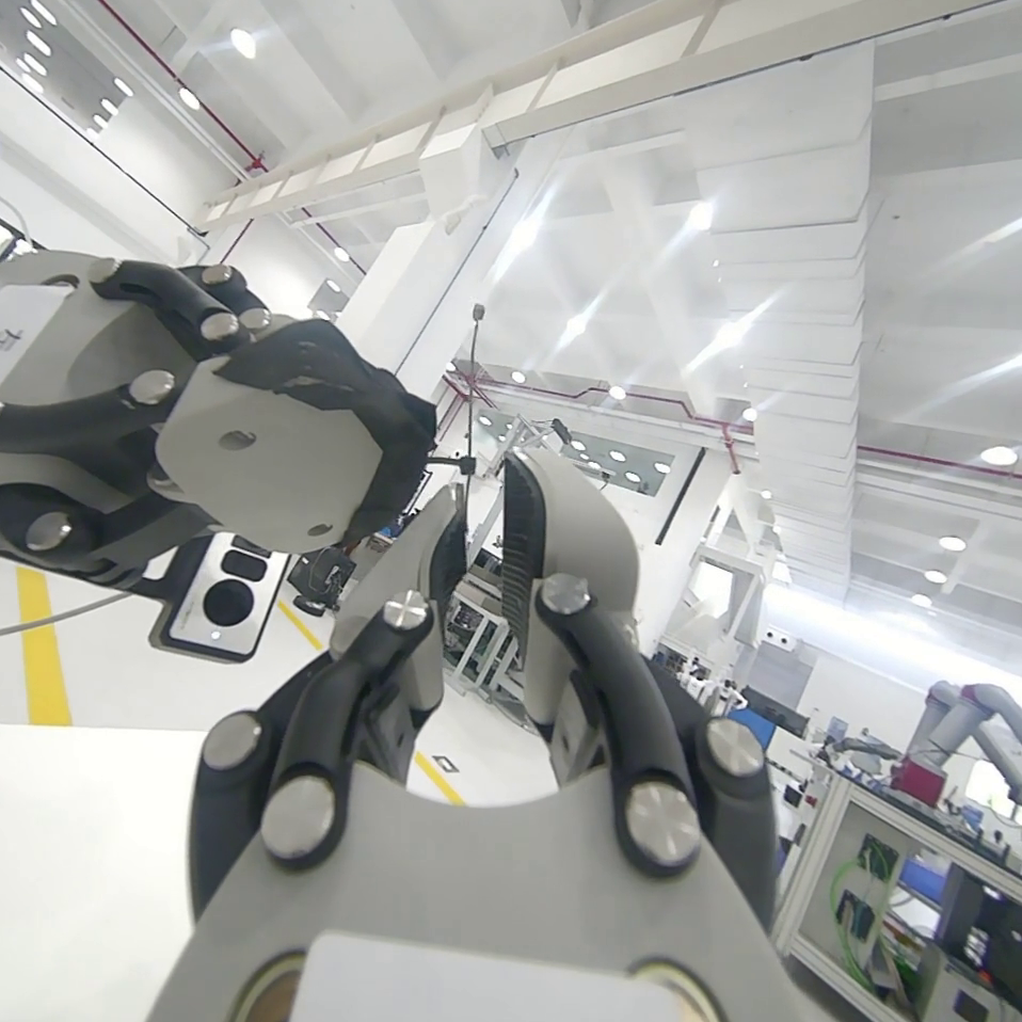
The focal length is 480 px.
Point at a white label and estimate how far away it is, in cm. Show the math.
Pixel: (380, 1009)
Edges: (294, 1007), (677, 1007)
Span in pixels = 677 - 294 = 383 px
Actual span ~ 3.4 cm
Depth = focal length * actual span / span in pixels = 480 * 3.4 / 383 = 4.3 cm
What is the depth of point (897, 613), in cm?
594.7
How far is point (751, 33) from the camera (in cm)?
236.0
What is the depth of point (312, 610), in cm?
342.5
